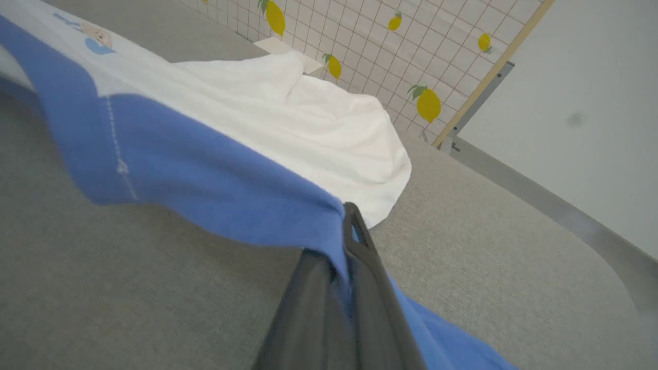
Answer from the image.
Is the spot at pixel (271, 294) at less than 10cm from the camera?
No
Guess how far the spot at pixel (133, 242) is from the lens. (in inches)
About 6.5in
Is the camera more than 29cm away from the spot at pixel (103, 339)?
No
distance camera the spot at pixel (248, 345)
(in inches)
About 5.9in
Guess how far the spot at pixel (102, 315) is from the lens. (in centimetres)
About 13.9cm
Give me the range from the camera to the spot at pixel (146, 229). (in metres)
About 0.171m
